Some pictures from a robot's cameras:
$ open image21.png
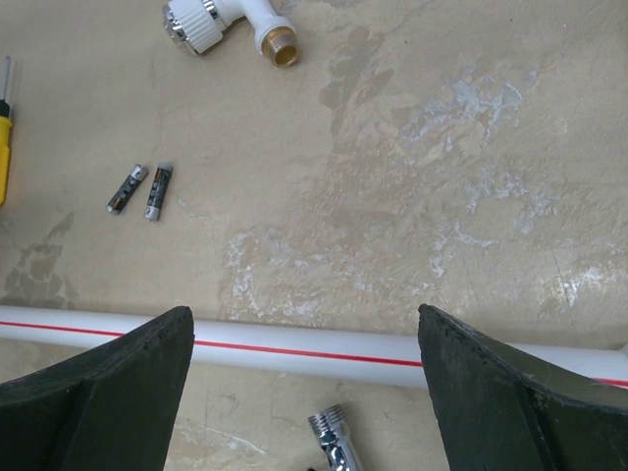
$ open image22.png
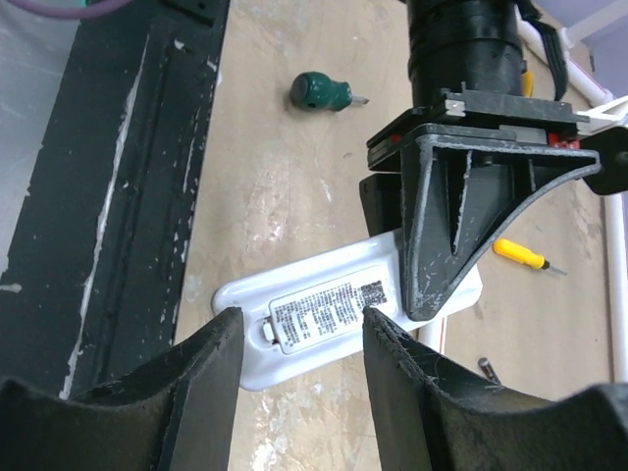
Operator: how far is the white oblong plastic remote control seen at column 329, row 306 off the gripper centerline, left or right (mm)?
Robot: right by 11 mm
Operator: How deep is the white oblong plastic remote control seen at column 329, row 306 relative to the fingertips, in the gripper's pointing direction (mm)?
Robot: 25 mm
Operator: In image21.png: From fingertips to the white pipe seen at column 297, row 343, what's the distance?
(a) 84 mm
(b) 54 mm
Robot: (a) 84 mm
